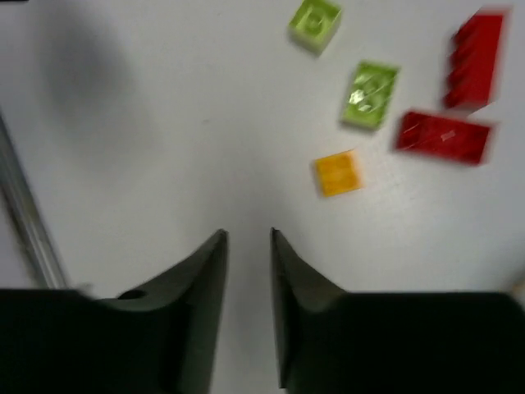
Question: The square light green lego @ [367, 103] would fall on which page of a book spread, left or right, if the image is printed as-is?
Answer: Right.

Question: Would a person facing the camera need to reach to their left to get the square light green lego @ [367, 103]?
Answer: Yes.

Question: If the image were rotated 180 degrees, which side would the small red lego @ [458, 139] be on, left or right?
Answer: Left.

